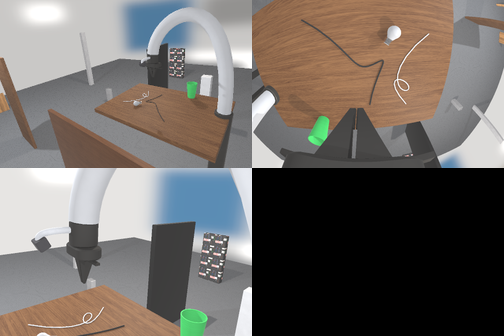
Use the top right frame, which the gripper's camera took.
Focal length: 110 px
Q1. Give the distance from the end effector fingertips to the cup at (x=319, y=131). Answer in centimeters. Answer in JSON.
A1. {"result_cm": 27.8}

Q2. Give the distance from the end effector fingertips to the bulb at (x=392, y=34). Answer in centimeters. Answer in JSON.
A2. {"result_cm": 19.8}

